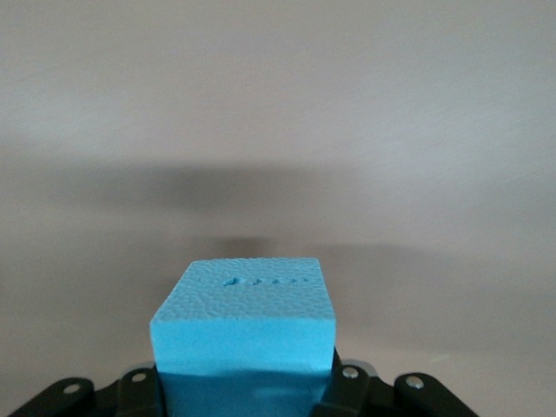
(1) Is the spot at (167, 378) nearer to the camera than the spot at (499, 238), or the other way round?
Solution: the spot at (167, 378)
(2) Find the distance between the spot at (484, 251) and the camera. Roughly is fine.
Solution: approximately 23 cm
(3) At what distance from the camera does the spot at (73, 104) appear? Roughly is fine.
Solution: approximately 24 cm
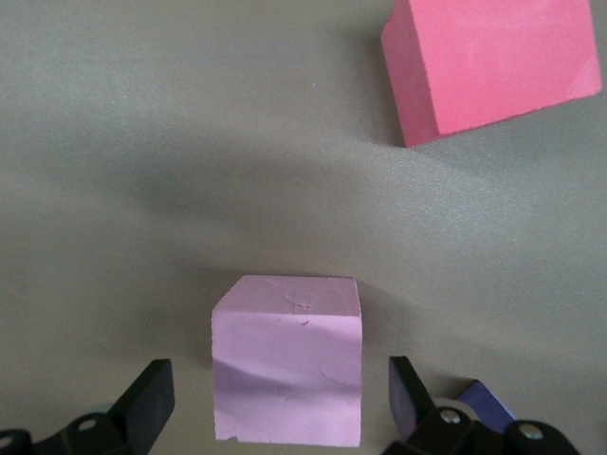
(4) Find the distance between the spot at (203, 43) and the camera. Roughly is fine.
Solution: approximately 20 cm
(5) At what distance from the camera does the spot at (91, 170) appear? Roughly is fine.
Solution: approximately 21 cm
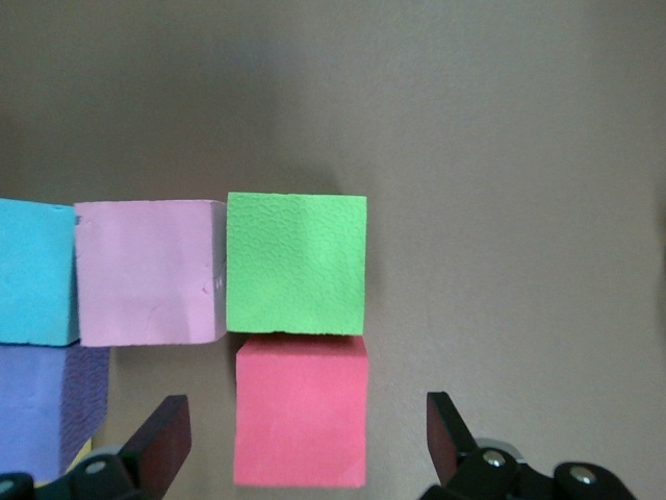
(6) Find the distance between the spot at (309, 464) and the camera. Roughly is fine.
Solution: approximately 18 cm
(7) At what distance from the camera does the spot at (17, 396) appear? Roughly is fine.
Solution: approximately 17 cm
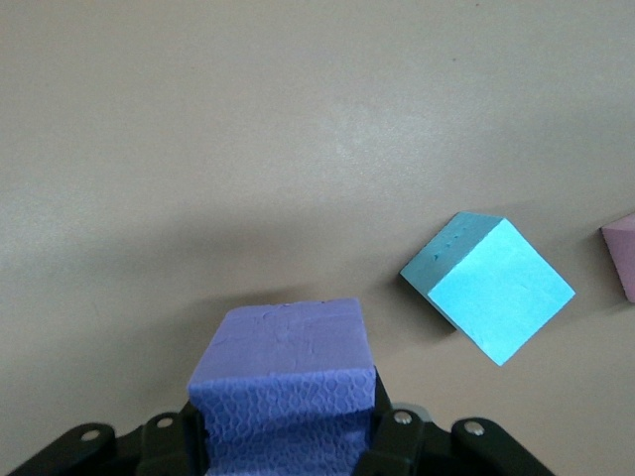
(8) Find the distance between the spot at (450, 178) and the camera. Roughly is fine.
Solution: approximately 26 cm
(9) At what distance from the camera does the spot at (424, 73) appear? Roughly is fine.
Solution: approximately 25 cm
